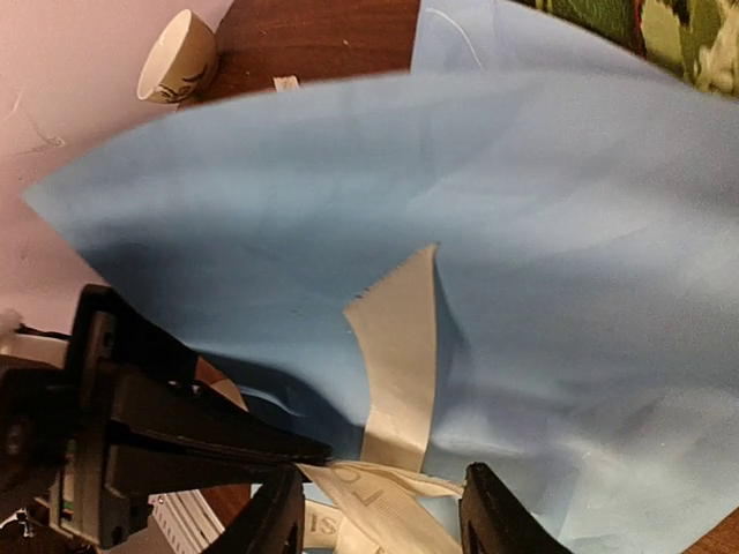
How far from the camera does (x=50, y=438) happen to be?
0.095 metres

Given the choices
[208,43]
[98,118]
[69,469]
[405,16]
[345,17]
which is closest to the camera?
[69,469]

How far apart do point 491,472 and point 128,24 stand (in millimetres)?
594

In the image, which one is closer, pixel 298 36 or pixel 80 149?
pixel 298 36

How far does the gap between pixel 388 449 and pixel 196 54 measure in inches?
16.12

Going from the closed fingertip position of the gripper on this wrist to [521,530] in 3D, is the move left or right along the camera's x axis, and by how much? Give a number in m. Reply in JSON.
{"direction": "right", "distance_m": 0.026}

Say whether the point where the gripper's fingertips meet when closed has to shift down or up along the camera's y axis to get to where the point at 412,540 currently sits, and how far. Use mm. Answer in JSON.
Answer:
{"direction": "down", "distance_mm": 35}

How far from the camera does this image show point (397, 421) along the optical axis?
127 mm

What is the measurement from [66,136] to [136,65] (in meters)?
0.136

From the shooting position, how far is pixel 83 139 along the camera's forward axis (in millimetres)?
408

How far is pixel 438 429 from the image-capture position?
122 millimetres

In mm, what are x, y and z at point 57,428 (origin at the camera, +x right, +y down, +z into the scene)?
(-113, 55, 99)

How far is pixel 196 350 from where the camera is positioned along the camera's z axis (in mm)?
133

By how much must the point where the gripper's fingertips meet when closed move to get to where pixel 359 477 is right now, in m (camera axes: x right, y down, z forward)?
(-0.007, 0.016, 0.032)

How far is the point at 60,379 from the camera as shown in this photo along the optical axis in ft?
0.350

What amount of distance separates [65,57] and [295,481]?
1.817 ft

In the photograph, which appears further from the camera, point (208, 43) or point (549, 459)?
point (208, 43)

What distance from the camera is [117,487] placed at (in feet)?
0.327

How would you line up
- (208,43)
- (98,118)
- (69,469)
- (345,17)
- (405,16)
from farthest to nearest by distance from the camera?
(98,118), (208,43), (345,17), (405,16), (69,469)

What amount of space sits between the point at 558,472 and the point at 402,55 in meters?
0.249

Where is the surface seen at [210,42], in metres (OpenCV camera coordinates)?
(-0.182, -0.257, 0.354)

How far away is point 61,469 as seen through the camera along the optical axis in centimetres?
9.7

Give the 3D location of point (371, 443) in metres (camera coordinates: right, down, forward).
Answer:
(-0.002, 0.062, 0.135)

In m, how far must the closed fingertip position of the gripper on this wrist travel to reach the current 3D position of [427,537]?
0.041

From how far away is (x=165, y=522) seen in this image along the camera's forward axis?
1.125 ft

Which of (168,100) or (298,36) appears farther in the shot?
(168,100)

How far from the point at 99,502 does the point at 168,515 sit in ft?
1.114
